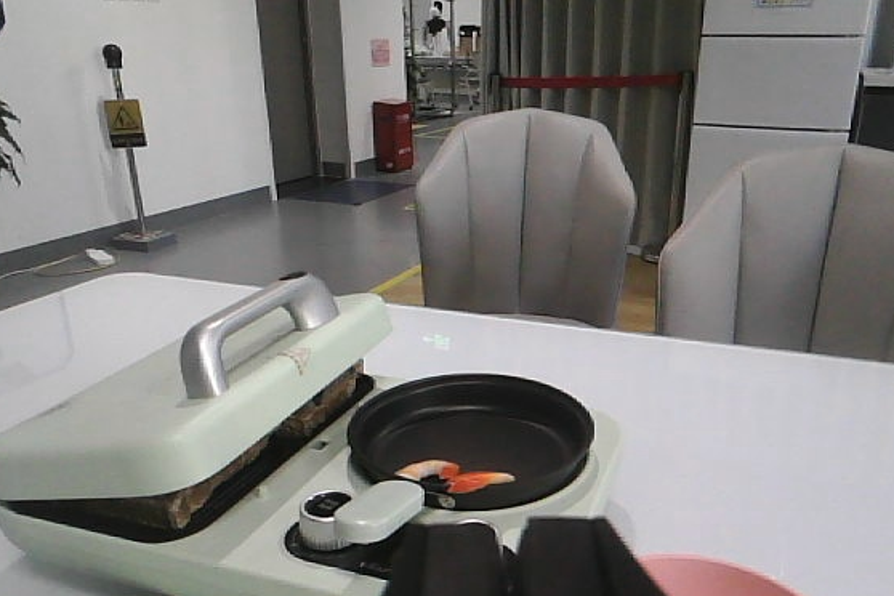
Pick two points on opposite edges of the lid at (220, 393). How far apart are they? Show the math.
Actual size ≈ 26.0 cm
Opposite edges: (20, 499), (383, 307)
Size in pixels = sqrt((383 - 20)^2 + (499 - 307)^2) = 411 px
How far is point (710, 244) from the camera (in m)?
1.255
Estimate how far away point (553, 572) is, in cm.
9.8
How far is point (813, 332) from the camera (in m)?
1.274
